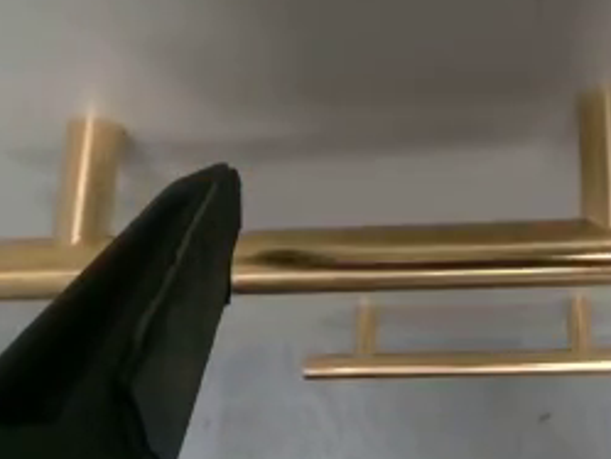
Query: Okay, the spot at 45,281 versus the spot at 531,435: which one's closer to the camera?
Result: the spot at 45,281
Query: Looking at this photo, what's the depth of the spot at 261,398?
Result: 21.7 inches
Query: How far does the camera sit from the spot at 599,391?
Result: 19.0 inches
Query: Depth to the spot at 332,418, please.
Result: 21.0 inches
